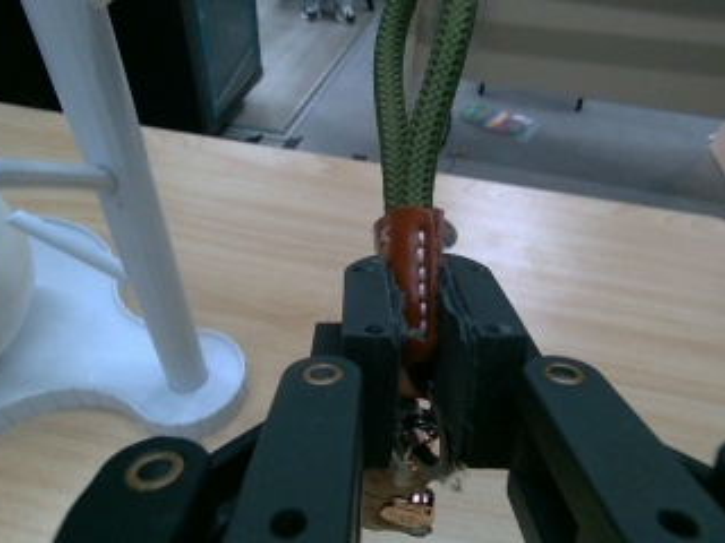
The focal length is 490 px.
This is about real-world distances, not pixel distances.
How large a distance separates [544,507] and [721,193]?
1897mm

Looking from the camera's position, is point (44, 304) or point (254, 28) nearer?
point (44, 304)

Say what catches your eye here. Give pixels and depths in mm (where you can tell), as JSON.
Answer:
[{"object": "cord", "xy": [408, 150]}, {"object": "brown leather wrap", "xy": [415, 277], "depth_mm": 92}]

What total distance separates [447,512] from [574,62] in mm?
1353

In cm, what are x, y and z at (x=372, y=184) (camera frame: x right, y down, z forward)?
(0.9, -7.2, 40.7)

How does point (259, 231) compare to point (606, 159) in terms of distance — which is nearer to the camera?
point (259, 231)

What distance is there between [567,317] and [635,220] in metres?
0.137

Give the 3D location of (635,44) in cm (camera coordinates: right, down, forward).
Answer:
(68.9, -57.4, 121.7)

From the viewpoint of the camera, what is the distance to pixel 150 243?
0.609 feet

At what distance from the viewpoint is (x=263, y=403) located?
0.841 ft

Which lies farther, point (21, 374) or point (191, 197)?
point (191, 197)

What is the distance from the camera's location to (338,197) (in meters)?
0.391

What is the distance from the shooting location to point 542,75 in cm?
131.9

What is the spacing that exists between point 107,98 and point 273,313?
0.172 metres

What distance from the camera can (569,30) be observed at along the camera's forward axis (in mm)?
1231

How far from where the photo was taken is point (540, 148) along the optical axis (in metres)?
1.717

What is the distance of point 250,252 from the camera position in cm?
34.0

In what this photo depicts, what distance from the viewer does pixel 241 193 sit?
0.390 m
